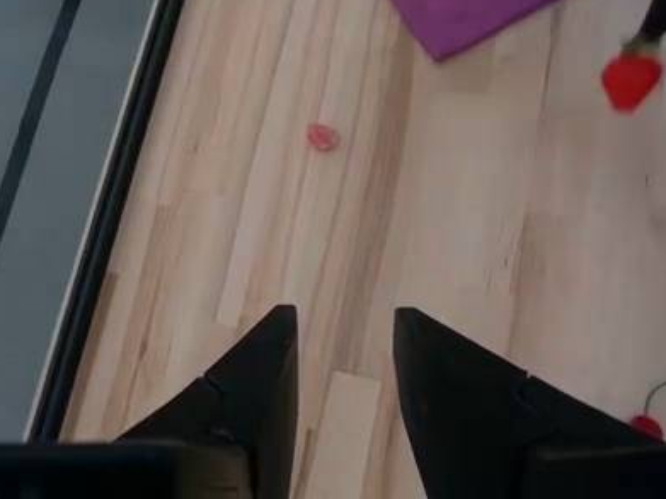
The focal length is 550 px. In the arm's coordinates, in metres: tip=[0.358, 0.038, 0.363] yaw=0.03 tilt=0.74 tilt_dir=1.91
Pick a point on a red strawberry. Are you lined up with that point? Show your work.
Red strawberry: at (629, 75)
Where the gripper would land, going straight down: (430, 415)
Error right in the image ≈ 0.161 m
Error up in the image ≈ 0.222 m
Image right, in the arm's axes = (cos(yaw), sin(yaw)) = (cos(0.03), sin(0.03)) = (1.000, 0.030)
Image up, in the arm's axes = (-sin(yaw), cos(yaw)) = (-0.030, 1.000)
Move = error right · image right + error up · image up = 0.161 · (1.000, 0.030) + 0.222 · (-0.030, 1.000) = (0.154, 0.227) m
New position = tip + move = (0.358, 0.038) + (0.154, 0.227) = (0.512, 0.265) m
Length of the move = √(0.154² + 0.227²) = 0.274 m
Lined up (within 0.02 m)? 0.274 ≥ 0.02, so no
